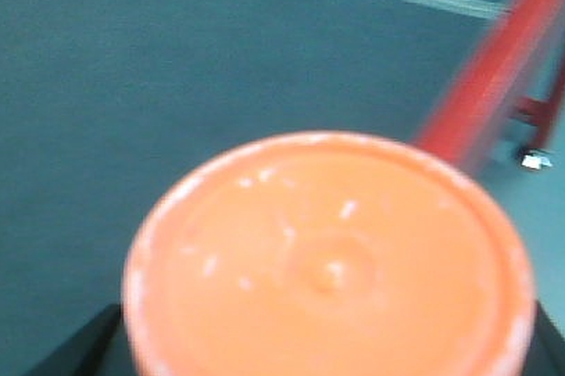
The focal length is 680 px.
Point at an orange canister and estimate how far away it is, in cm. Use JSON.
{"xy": [328, 280], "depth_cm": 8.5}
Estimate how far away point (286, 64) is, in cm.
56.9
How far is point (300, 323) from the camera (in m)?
0.080
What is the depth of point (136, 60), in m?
0.568
